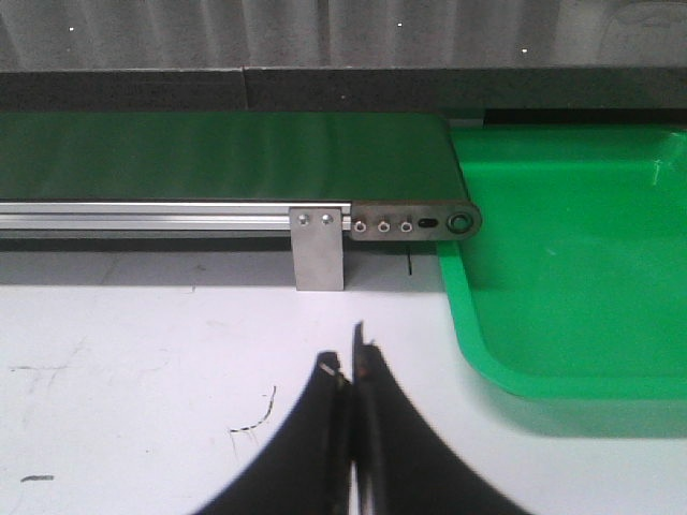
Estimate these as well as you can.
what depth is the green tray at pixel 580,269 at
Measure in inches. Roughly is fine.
roughly 15 in
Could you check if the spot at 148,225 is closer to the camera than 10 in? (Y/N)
N
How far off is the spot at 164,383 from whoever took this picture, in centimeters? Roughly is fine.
roughly 31 cm
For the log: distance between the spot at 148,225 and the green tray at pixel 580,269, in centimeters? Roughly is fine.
roughly 30 cm
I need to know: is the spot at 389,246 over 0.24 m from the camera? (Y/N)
Y
